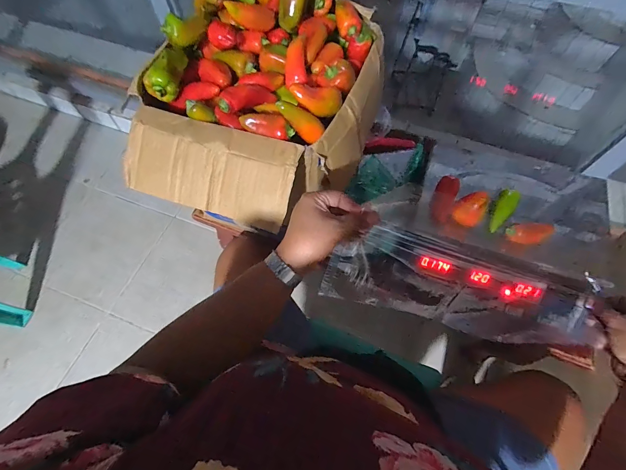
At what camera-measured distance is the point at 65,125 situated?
1469 millimetres

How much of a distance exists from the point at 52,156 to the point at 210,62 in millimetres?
1328

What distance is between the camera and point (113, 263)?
1.14 m

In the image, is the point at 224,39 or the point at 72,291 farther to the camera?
the point at 72,291

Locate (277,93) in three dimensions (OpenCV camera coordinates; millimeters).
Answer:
(-55, -219, 479)

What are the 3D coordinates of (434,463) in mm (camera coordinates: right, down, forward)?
(86, 162, 219)

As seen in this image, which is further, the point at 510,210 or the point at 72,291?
the point at 72,291

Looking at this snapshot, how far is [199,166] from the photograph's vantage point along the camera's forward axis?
1.380ft

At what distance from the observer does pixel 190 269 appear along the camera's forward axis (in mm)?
1268

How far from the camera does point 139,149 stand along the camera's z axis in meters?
0.44

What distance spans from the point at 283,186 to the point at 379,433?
28.8 centimetres

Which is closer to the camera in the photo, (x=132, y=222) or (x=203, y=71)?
(x=203, y=71)

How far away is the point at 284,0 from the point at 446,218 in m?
0.46

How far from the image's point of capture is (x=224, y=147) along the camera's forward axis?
41.5cm

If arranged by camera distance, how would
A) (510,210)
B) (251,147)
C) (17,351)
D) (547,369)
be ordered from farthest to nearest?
(17,351) > (547,369) > (510,210) > (251,147)

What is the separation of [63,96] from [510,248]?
1871mm

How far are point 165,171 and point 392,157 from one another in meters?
0.56

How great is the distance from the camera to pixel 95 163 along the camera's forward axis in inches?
51.89

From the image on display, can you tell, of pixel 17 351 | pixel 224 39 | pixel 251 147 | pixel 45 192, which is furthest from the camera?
pixel 45 192

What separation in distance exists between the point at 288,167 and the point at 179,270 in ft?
3.29

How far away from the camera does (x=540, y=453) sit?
0.43m

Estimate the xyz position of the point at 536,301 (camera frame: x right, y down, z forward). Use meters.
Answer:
(0.404, 0.121, 0.559)

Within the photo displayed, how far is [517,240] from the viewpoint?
1.783 ft
